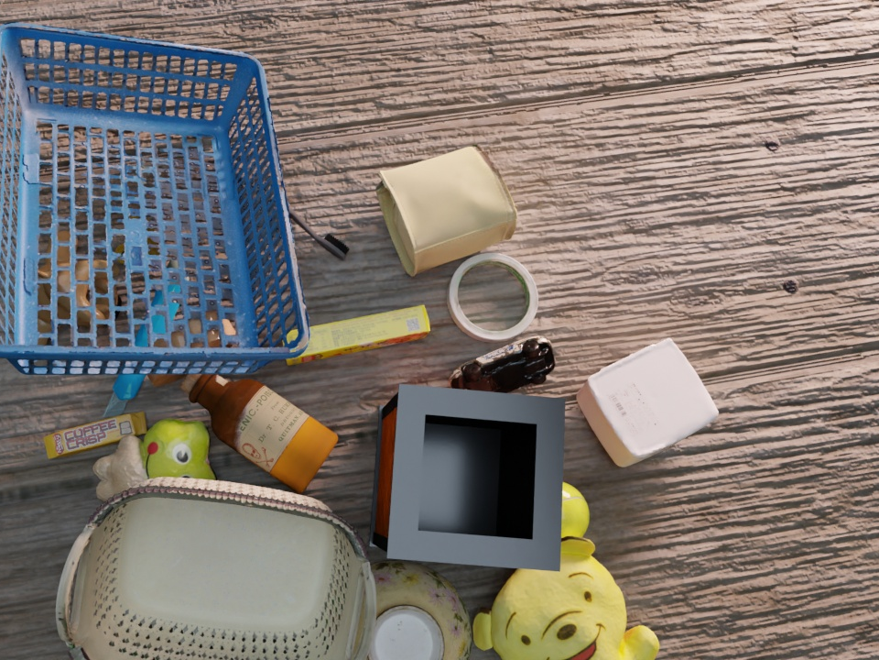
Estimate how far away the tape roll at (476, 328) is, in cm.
88.1
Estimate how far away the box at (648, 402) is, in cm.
86.1
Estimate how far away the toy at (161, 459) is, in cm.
81.0
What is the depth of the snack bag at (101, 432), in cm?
82.6
